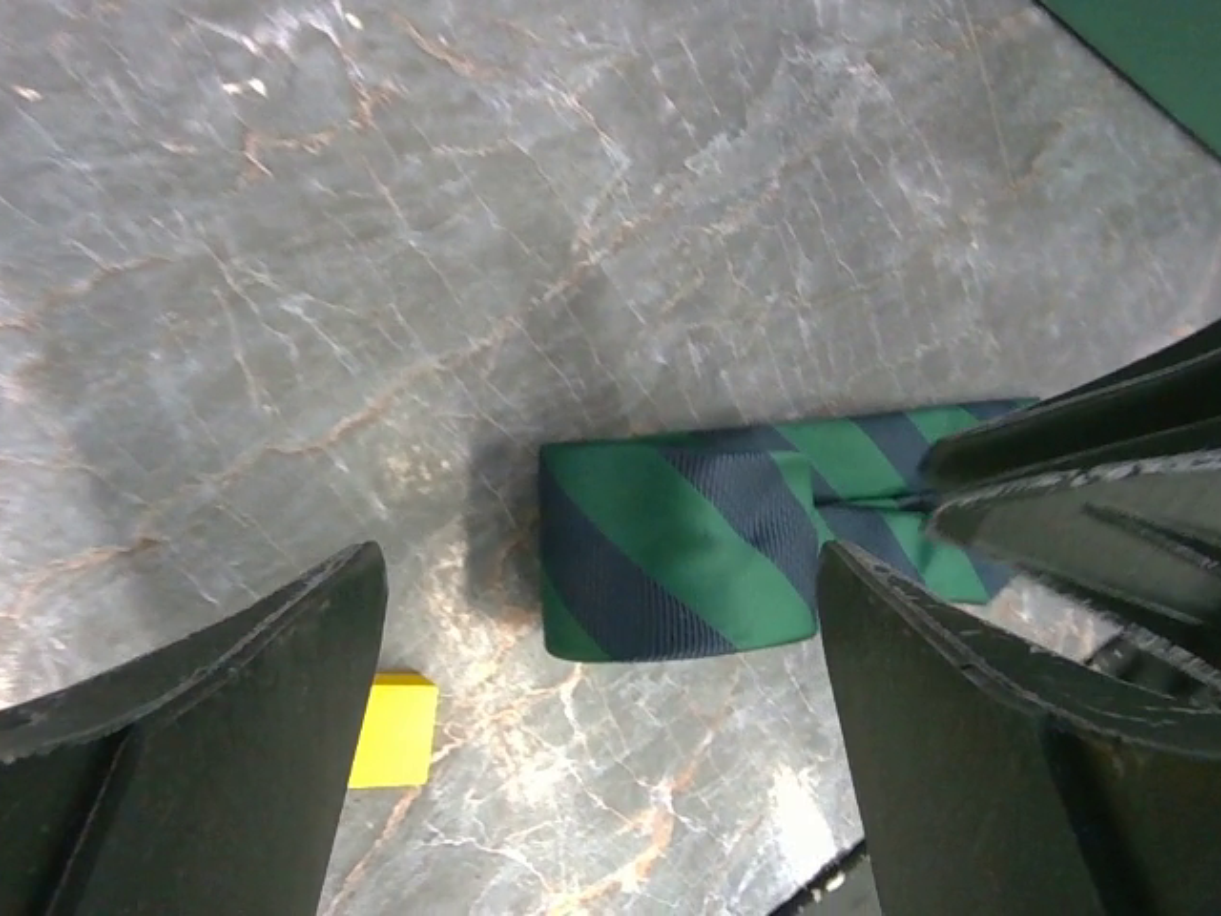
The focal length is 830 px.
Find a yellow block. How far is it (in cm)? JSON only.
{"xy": [397, 726], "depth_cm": 20.3}
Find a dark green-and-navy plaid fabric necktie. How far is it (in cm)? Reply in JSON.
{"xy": [689, 516], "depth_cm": 19.6}
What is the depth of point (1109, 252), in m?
0.378
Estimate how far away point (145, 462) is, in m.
0.188
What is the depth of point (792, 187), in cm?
28.2
